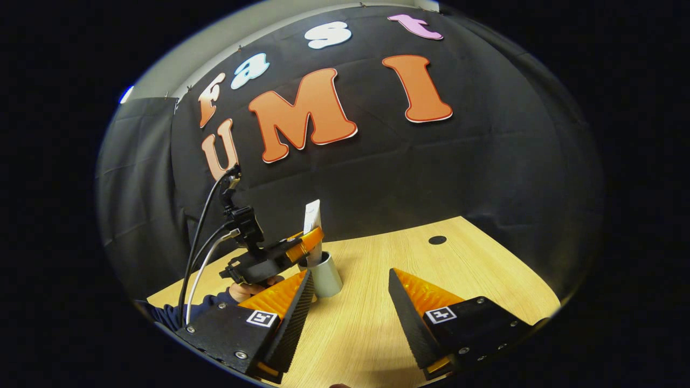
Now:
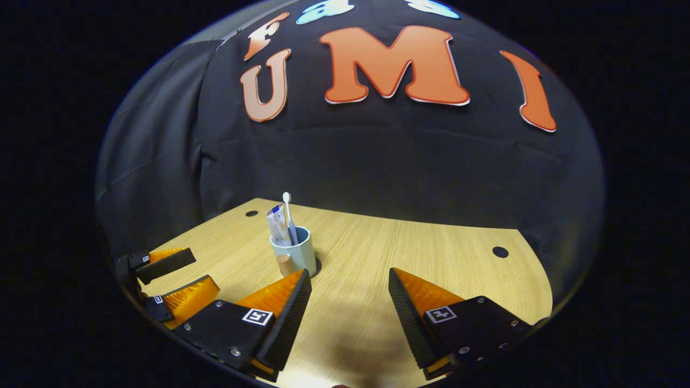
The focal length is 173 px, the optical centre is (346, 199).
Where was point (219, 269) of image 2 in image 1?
hidden
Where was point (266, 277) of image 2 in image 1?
hidden
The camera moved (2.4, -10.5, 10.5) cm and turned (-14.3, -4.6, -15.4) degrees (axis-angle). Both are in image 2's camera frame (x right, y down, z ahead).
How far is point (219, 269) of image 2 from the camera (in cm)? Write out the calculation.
In image 1: hidden, so can't triangulate
Depth ≈ 34.1 cm
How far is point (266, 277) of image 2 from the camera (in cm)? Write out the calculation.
In image 1: hidden, so can't triangulate
Depth ≈ 34.1 cm
